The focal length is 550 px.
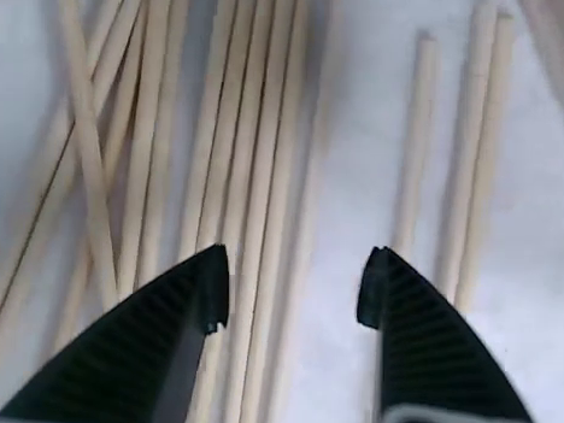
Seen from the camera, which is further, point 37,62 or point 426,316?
point 37,62

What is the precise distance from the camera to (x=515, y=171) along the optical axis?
0.606 feet

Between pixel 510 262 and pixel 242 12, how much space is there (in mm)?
121

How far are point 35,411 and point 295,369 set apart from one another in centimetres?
12.0

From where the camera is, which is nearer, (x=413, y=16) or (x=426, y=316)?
(x=426, y=316)

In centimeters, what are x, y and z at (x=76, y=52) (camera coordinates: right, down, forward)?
(-6.1, -4.7, 15.7)

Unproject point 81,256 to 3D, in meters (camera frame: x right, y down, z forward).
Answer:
(-0.064, 0.014, 0.172)

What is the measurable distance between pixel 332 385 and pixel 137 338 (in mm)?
109

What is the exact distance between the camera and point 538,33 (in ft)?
0.559

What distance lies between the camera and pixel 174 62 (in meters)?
0.162

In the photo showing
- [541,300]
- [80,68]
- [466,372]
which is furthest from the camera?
[541,300]

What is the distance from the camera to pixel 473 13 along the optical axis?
0.173m

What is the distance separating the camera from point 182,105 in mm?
166

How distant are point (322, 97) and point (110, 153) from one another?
0.068 m

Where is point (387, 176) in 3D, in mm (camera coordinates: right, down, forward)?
(34, -11, 180)

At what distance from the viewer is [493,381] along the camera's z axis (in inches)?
3.63

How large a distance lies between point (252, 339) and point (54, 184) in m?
0.082

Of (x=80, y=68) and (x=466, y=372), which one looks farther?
(x=80, y=68)

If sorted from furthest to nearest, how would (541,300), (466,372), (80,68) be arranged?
(541,300)
(80,68)
(466,372)

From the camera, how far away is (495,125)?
0.592 ft

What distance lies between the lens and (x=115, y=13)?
0.519ft

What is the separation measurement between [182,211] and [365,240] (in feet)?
0.201

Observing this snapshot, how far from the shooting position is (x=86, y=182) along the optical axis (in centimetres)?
16.5
